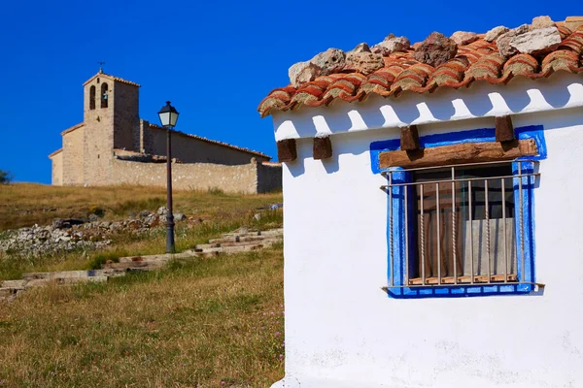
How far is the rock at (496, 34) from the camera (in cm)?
632.8
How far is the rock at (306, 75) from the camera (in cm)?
628.1
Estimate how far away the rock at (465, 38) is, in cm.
677.0
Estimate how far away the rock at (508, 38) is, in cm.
540.4
